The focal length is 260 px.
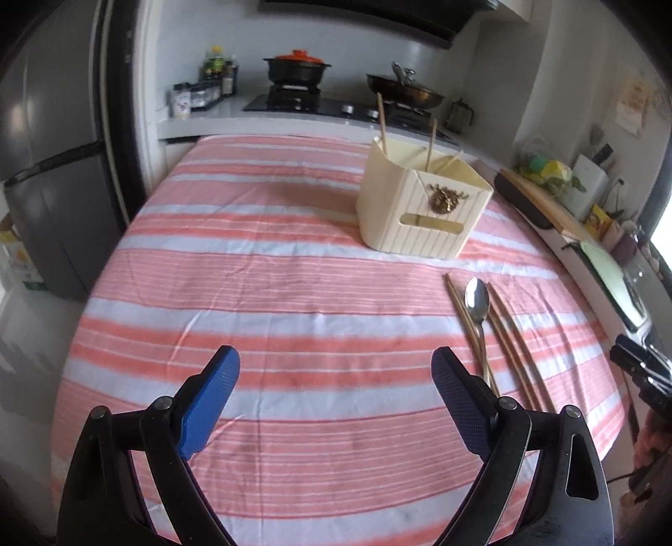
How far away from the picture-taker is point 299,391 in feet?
0.662

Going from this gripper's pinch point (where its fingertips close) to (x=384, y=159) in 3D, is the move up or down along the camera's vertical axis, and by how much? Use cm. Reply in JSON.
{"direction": "up", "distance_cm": 17.2}

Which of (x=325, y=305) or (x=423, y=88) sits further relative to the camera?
(x=423, y=88)

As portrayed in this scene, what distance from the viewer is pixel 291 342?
0.233 m

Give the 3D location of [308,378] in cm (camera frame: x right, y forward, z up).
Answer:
(-2.2, 21.2, -8.6)

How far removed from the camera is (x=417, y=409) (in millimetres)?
204

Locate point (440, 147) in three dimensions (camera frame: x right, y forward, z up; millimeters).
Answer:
(339, 702, 417)

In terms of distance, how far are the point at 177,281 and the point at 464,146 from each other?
100.9cm

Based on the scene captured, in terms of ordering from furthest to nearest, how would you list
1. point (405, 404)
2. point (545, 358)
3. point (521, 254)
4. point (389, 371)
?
point (521, 254), point (545, 358), point (389, 371), point (405, 404)

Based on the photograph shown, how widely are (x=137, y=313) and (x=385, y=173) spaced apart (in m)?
0.316

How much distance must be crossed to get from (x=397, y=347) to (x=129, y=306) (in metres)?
0.289

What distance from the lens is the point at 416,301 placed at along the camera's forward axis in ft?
0.963

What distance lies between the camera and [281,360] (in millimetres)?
218

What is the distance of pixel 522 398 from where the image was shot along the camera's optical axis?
0.217 meters

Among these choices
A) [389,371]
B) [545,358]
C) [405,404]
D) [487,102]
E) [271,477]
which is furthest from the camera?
[487,102]

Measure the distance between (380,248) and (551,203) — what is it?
0.670 m

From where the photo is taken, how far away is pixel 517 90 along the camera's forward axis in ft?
2.141

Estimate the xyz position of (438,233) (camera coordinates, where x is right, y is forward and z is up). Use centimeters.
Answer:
(14.1, 32.7, 6.0)

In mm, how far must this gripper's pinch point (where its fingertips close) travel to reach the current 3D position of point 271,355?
111

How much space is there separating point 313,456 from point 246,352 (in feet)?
0.355

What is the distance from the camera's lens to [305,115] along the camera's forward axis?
652 mm

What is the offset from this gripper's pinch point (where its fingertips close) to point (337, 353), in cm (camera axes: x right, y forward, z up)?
(0.4, 10.3, -3.5)

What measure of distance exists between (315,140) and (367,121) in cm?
21.6

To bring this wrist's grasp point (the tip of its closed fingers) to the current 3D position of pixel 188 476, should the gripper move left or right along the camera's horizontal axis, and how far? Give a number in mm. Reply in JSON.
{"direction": "left", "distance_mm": 35}

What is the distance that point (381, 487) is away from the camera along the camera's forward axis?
0.151m

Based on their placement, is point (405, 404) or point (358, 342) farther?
point (358, 342)

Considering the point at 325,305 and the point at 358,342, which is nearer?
the point at 358,342
